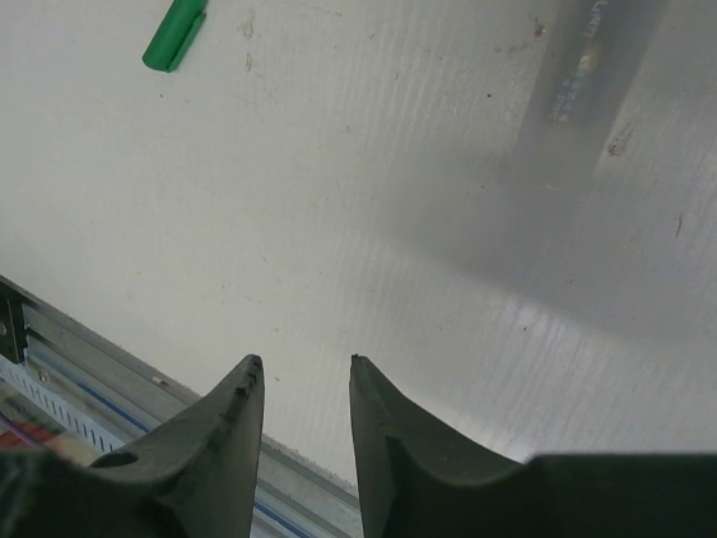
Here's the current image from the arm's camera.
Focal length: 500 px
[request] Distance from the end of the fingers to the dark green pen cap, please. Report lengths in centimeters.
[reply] around 16.4 cm
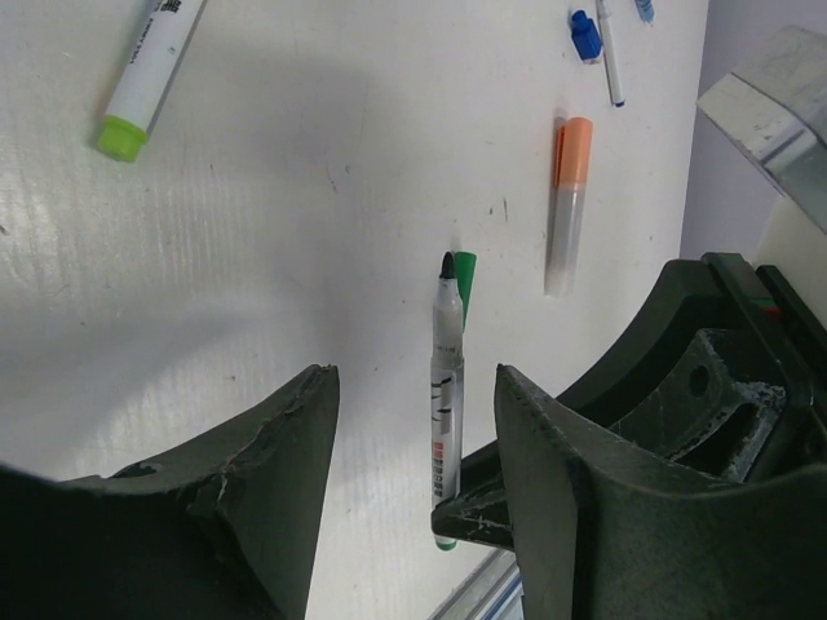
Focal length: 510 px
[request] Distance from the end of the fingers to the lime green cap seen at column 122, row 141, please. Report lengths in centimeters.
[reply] around 9.8 cm
